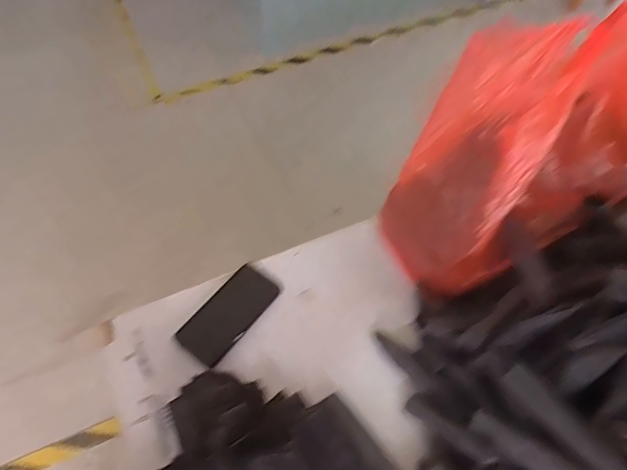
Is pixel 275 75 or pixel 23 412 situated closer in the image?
pixel 23 412

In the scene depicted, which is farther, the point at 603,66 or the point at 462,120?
the point at 462,120

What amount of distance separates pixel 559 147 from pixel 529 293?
0.672 ft

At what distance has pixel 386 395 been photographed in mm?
646

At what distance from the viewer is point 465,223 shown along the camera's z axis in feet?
2.00

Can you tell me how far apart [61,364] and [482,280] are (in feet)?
4.34

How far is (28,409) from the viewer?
135.8 cm

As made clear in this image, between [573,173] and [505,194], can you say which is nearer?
[505,194]

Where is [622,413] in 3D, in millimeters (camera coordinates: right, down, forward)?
(306, 177, 459)

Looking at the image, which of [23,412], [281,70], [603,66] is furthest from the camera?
[281,70]

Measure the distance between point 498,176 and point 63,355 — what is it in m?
1.44

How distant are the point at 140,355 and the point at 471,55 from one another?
1.971 ft

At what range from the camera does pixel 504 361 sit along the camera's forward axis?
21.46 inches

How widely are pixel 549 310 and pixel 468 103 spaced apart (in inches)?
10.58

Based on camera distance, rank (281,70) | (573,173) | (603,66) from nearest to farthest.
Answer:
(603,66) < (573,173) < (281,70)

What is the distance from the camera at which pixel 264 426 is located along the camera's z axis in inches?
22.37

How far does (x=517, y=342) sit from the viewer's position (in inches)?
22.31

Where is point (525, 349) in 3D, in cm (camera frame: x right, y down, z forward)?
(26.4, 14.2, 57.4)

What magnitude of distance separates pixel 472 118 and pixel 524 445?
384 mm

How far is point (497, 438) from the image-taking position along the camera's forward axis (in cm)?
51.4

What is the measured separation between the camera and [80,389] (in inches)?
54.59

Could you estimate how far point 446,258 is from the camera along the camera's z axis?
24.99 inches

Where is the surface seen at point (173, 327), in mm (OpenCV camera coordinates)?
(-211, 139, 699)
